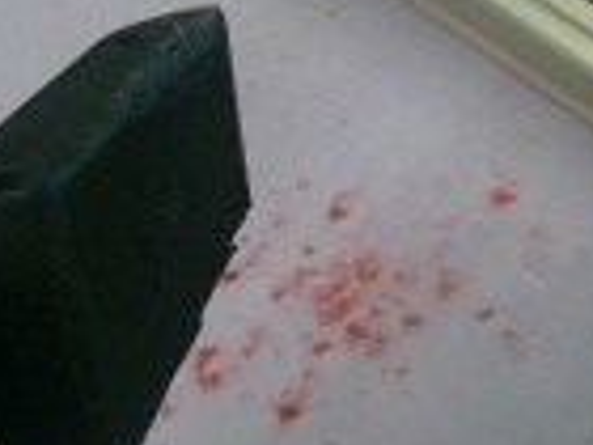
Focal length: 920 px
How much distance separates the camera from the spot at pixel 531,315?

14.5 cm

Using depth, how far is the spot at pixel 349,417 from the spot at pixel 531,315?

3.4 cm

Compare the spot at pixel 442,137 with the spot at pixel 196,324: which one is closer to the camera?

The spot at pixel 196,324

Report the point-to-point distance between the spot at pixel 442,137 and the spot at pixel 535,163.

2.0 cm

What depth does the camera see the spot at pixel 74,95 at?

9.0 cm

